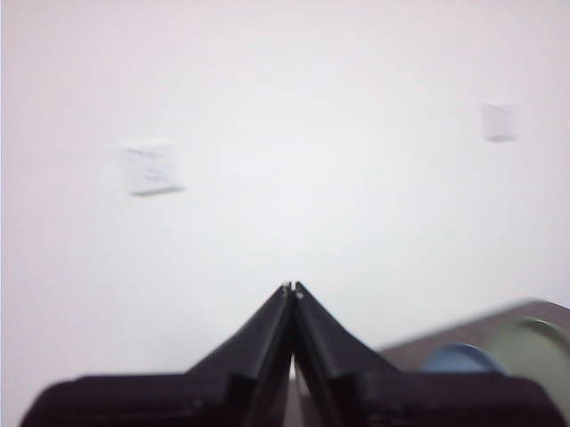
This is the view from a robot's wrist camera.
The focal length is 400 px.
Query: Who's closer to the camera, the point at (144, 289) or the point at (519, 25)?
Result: The point at (144, 289).
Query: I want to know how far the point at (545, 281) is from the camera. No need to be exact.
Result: 1.17 metres.
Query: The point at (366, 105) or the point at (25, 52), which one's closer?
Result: The point at (25, 52).
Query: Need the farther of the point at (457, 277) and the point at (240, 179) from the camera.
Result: The point at (457, 277).
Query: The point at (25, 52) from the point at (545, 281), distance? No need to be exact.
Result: 1.37 metres.
